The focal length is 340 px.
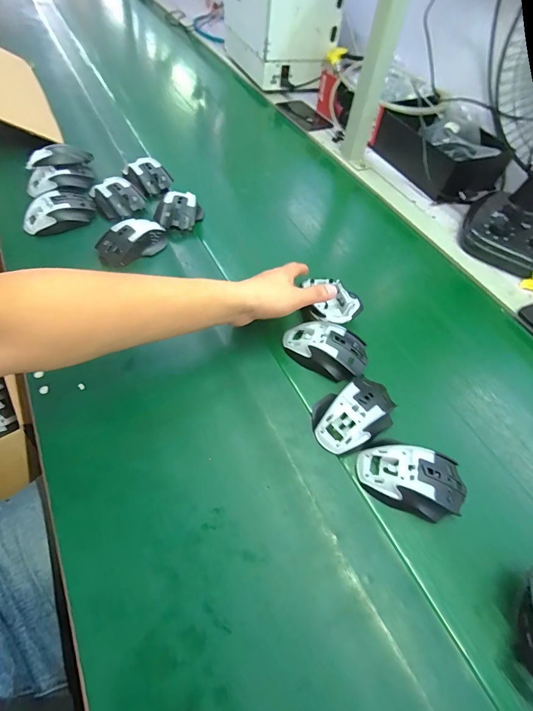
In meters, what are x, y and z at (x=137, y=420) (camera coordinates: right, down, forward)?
(-0.159, 0.080, 0.421)

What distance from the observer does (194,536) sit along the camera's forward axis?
34.9 centimetres

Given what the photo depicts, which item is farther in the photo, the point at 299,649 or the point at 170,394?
the point at 170,394

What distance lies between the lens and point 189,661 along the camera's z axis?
0.295 m

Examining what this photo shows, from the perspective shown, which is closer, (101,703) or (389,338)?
(101,703)

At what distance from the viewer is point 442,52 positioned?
71.5 cm

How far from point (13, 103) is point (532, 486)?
127.9 cm

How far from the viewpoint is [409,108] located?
0.727m

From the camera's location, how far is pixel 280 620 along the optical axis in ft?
1.039

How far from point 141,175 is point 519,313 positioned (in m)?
0.695

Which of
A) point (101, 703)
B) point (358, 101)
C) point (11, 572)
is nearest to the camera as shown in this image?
point (101, 703)

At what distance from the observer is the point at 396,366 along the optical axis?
28.85 inches

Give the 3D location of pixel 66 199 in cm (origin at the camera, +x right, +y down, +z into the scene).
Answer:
(-33.9, -26.6, 58.0)

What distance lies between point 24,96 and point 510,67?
104.4cm

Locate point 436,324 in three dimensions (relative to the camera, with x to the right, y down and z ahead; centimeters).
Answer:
(34.1, -6.3, 68.4)

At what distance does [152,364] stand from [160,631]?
28.2 centimetres

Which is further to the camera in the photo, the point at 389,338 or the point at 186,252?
the point at 389,338

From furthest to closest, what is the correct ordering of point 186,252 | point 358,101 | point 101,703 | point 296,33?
point 296,33 → point 358,101 → point 186,252 → point 101,703

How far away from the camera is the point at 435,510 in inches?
14.48

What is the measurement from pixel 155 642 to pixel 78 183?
69.3 centimetres

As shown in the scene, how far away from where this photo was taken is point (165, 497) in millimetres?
370

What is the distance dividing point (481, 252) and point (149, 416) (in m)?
0.624

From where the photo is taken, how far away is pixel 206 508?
363 millimetres
